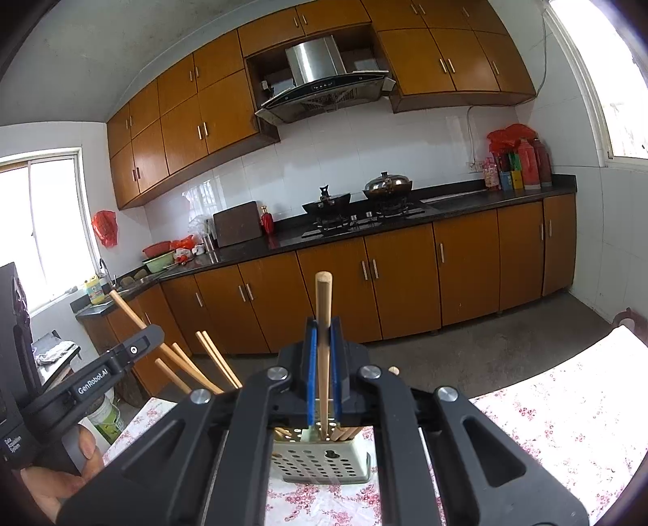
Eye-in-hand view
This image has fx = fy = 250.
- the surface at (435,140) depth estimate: 153 centimetres
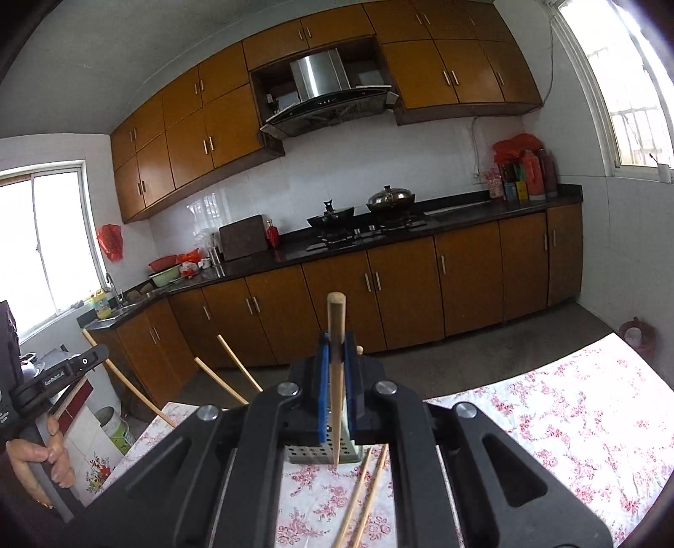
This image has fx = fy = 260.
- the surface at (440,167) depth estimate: 168 centimetres
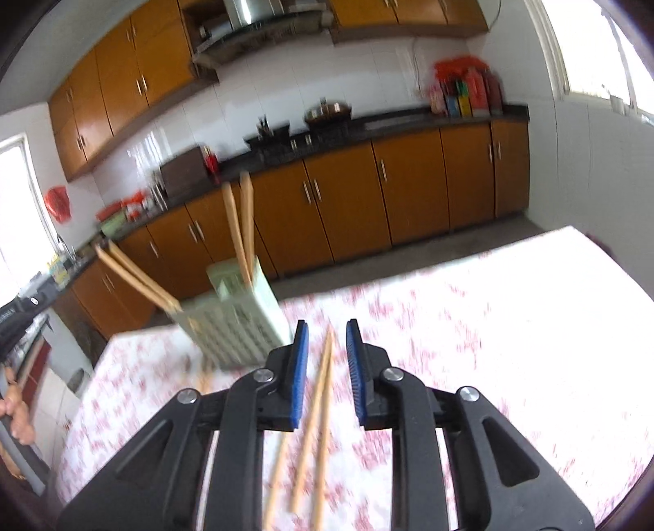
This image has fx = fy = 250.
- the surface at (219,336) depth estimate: 29 centimetres
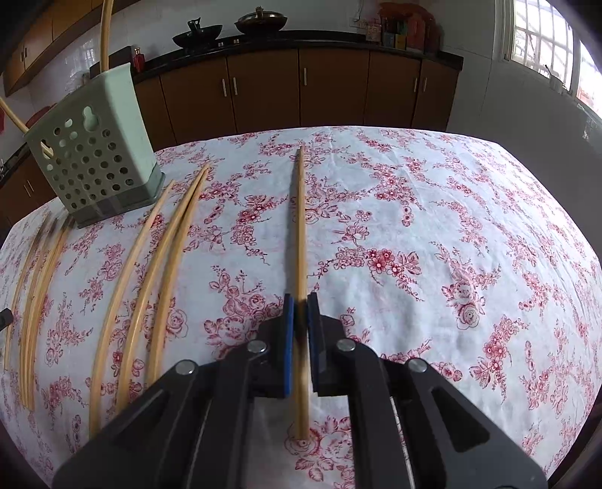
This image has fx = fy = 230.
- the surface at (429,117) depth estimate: 128 centimetres
